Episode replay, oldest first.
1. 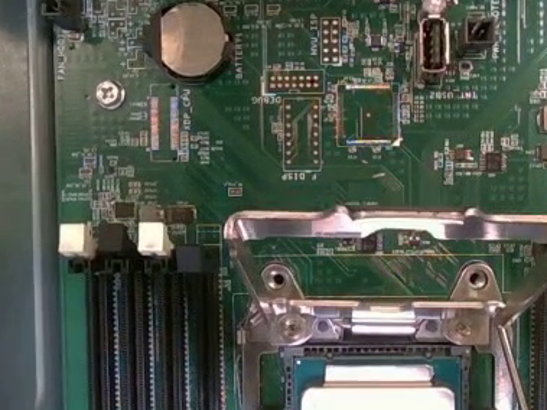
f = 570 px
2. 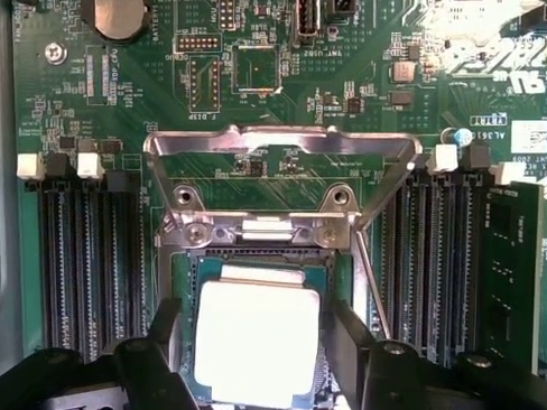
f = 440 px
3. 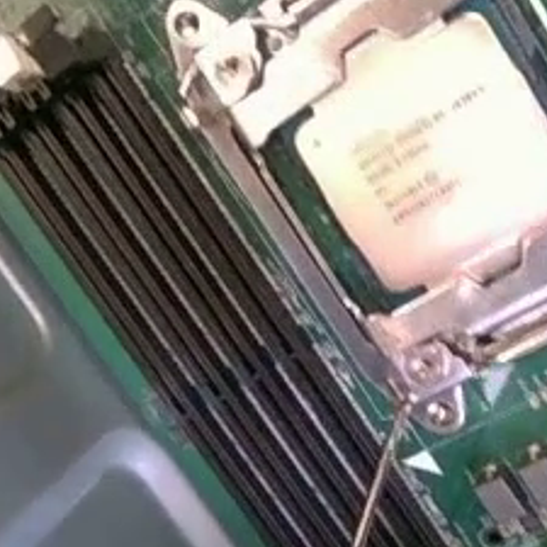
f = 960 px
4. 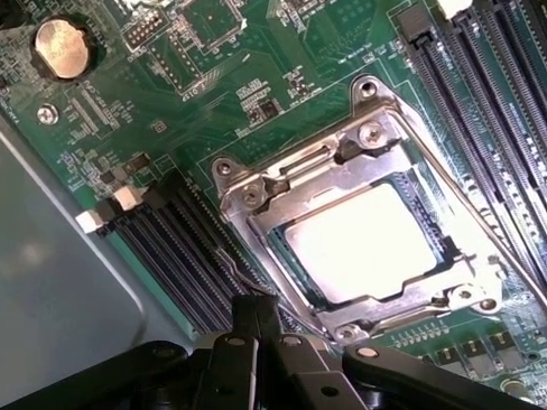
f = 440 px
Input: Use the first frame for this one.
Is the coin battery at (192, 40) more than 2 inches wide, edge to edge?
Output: No.
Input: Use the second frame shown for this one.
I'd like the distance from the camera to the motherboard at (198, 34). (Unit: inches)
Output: That's 6.2 inches.
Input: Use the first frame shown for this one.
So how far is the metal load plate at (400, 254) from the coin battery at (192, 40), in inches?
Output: Close to 3.2 inches.
